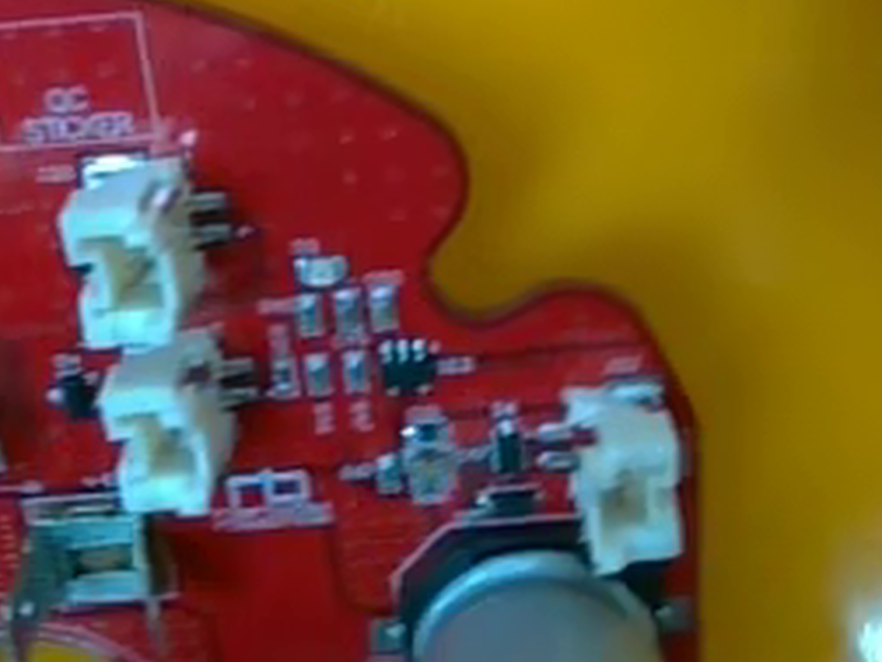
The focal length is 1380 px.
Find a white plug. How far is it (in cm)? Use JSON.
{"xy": [173, 436], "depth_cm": 8.7}
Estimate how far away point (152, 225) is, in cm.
8.0
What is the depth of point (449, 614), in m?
0.092
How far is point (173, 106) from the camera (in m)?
0.083
